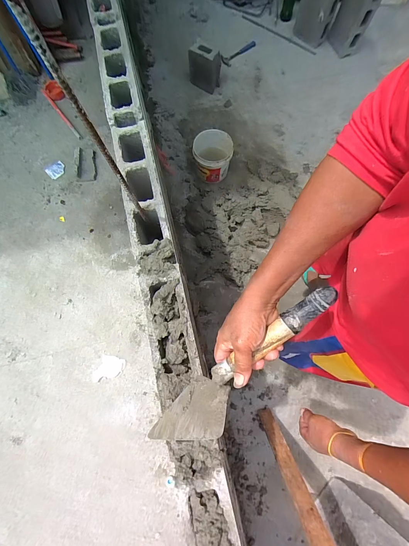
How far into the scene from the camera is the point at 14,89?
1.689 metres

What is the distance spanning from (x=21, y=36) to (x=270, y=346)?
89.34 inches

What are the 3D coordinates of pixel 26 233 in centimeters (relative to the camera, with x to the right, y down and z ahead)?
(-96.9, -21.6, 141.5)

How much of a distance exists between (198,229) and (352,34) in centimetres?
149.3

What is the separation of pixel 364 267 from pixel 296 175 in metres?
1.302

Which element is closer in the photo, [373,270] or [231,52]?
[373,270]

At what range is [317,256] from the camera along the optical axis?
332 mm

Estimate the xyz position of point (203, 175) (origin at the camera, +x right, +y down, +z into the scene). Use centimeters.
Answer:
(-0.5, -53.4, 142.2)

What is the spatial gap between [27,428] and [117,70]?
56.35 inches

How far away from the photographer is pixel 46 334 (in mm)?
1240

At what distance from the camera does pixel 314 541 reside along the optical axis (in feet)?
2.140

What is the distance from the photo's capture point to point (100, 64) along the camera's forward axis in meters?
0.782

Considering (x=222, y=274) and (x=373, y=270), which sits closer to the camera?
(x=373, y=270)

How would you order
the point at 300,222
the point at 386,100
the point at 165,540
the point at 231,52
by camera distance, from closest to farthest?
the point at 386,100 → the point at 300,222 → the point at 165,540 → the point at 231,52

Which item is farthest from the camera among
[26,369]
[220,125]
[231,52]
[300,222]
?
[231,52]

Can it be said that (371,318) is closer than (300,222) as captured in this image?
Yes

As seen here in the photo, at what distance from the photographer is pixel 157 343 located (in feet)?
1.782

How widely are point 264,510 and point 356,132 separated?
1332 millimetres

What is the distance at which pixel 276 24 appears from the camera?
182.4cm

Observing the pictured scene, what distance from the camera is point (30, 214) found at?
144.5 cm

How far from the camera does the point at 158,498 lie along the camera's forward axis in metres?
1.051

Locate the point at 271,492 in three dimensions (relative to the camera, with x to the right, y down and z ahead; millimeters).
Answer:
(270, 889, 1053)

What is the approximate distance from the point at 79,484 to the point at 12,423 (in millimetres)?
392
